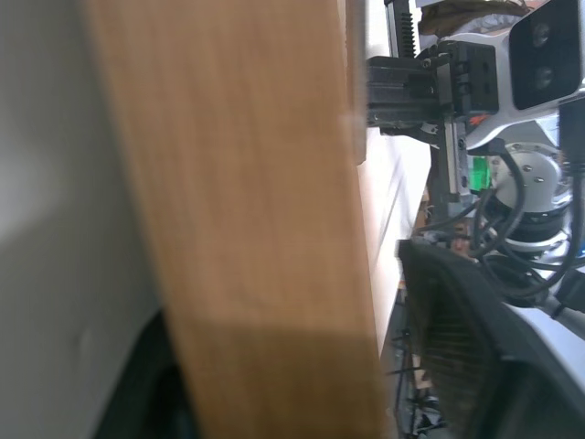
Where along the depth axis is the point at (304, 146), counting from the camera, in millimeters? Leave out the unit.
53
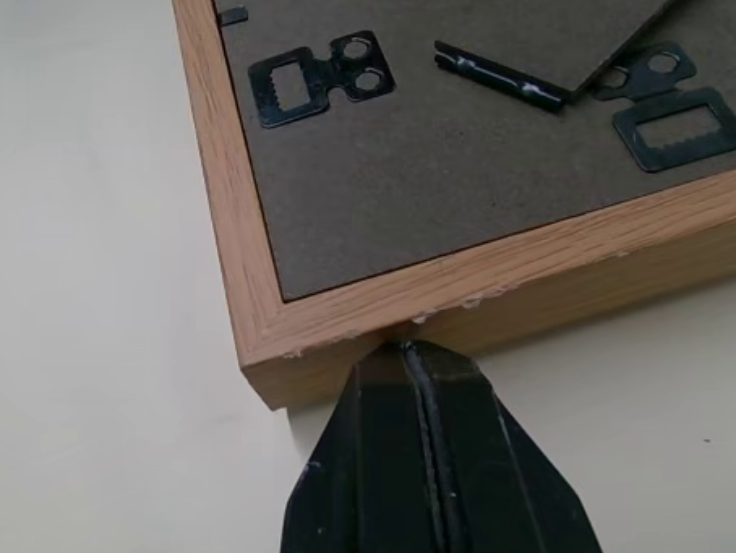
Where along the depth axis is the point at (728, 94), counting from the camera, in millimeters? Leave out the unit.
115
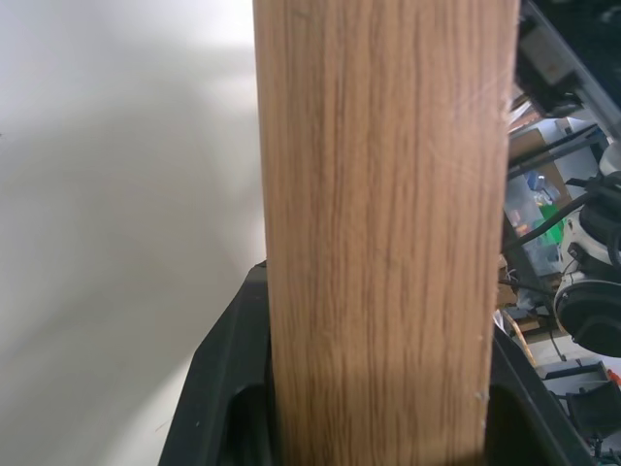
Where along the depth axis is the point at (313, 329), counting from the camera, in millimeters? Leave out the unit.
57
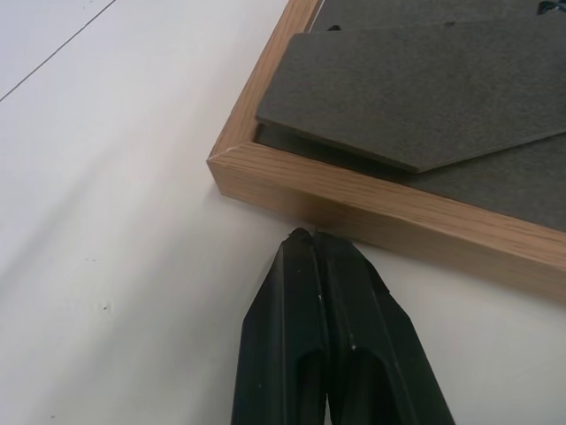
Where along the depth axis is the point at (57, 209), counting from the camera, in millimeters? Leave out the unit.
117
